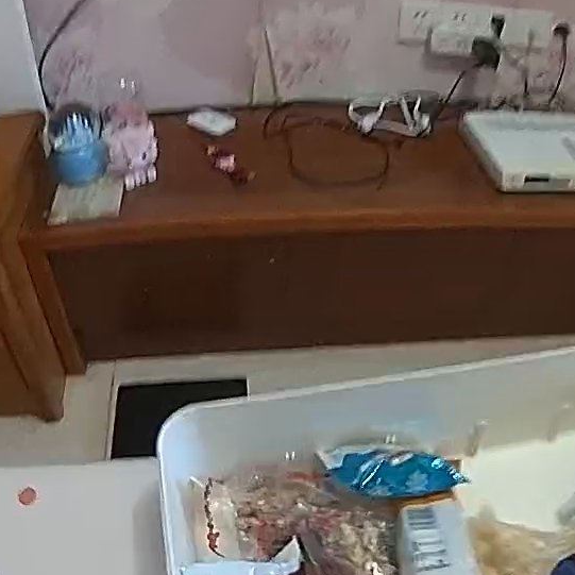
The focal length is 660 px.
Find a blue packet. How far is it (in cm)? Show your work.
Pixel: (371, 470)
Endpoints: (326, 471), (458, 471)
Apparent size = 458 - 326 = 132 px
Actual size ≈ 7.4 cm
Depth = focal length · actual size / apparent size = 660 · 7.4 / 132 = 37.0 cm
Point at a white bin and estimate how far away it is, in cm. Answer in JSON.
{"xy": [542, 417], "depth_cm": 38.8}
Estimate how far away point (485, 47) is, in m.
1.176
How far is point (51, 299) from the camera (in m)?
1.174
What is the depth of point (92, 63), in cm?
121.7
